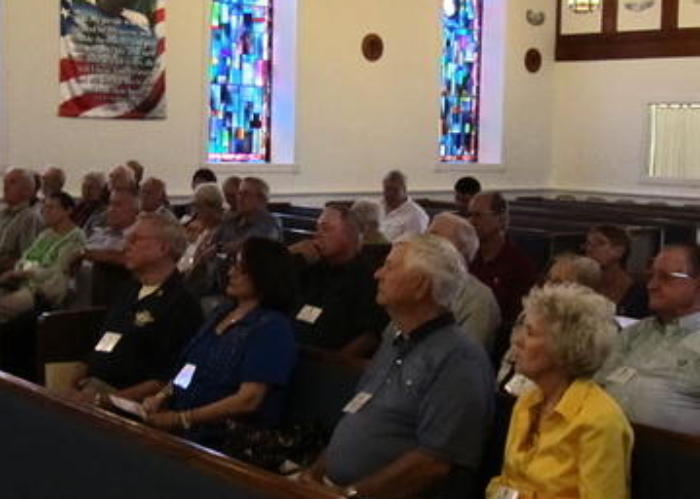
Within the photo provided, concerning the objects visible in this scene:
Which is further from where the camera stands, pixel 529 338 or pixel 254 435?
pixel 254 435

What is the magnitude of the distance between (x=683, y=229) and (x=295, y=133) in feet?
12.6

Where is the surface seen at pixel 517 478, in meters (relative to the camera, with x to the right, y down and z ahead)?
(0.36, 0.49, 2.64)

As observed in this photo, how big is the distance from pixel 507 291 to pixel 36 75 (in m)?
5.50

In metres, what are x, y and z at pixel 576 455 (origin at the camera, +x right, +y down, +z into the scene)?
(0.46, 0.42, 2.51)

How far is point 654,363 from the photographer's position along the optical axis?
3.21 m

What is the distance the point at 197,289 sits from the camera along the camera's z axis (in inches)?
226

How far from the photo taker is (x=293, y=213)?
9.46 m

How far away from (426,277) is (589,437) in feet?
2.36

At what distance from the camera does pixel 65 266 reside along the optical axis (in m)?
6.14

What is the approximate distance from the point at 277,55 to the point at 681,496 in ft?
30.0

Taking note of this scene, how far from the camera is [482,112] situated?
13309 millimetres

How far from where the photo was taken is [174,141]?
10328mm

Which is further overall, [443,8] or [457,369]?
[443,8]

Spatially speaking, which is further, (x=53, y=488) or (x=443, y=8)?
(x=443, y=8)

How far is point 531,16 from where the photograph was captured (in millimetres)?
13165

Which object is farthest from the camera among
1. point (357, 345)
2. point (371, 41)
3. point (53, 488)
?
point (371, 41)

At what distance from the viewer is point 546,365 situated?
262cm

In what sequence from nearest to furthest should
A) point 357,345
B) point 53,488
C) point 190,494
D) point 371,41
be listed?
point 190,494, point 53,488, point 357,345, point 371,41

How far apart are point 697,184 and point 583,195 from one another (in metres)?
1.43

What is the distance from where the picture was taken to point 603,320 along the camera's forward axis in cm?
264

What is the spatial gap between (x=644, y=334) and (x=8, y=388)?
170 cm

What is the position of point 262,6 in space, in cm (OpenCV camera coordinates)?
(-80, -221, 1125)
